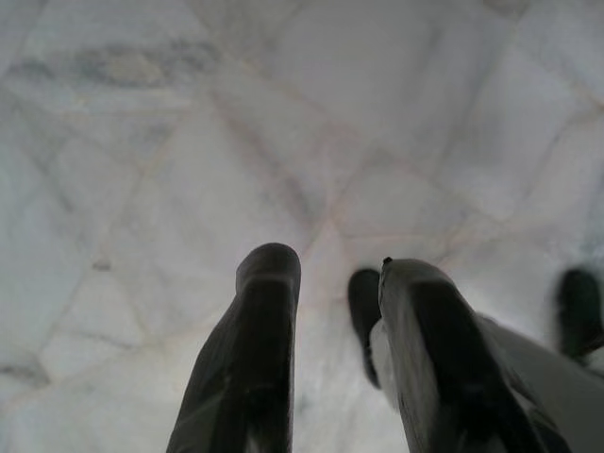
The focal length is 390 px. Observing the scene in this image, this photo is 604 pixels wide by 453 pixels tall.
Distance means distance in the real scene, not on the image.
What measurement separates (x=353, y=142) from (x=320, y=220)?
0.137 metres

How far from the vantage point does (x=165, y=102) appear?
0.637m

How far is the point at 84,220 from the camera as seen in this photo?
64.6 cm

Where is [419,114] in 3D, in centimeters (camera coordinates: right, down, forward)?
(18.4, -18.1, 61.5)

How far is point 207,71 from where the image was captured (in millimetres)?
632

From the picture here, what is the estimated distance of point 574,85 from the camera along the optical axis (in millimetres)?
606

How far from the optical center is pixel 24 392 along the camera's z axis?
64.7 centimetres

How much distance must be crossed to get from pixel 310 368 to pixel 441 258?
0.909ft

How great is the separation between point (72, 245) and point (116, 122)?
0.735 ft

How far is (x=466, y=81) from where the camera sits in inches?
24.12

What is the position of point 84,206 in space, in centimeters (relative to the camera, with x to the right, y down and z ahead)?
(-37.7, -3.5, 64.6)

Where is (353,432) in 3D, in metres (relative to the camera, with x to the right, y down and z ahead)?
(0.078, 0.336, 0.620)

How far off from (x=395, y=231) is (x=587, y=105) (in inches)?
14.42

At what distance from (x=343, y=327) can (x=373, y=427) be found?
171 mm

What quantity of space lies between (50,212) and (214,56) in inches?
15.25

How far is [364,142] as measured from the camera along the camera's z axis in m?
0.620

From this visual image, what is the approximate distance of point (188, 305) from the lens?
0.636m

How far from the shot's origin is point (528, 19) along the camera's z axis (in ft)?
1.999
